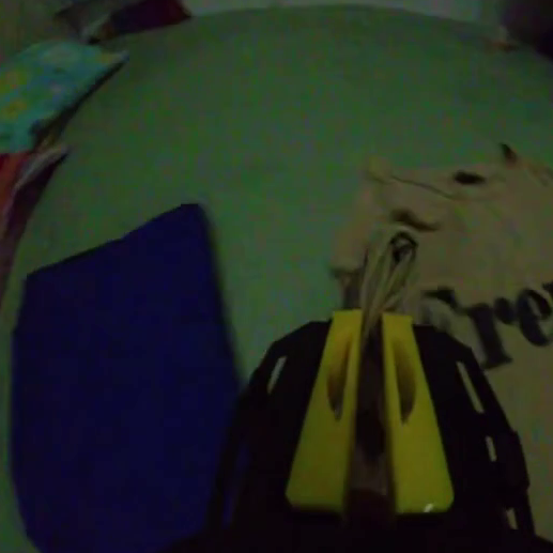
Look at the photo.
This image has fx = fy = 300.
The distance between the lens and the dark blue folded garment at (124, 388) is 26.7 centimeters.
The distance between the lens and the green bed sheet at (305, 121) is 46.6 centimeters.
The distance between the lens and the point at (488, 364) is 25.3 centimeters.
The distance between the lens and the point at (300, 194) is 37.4 centimeters.
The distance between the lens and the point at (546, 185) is 36.6 centimeters.
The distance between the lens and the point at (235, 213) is 37.1 centimeters.
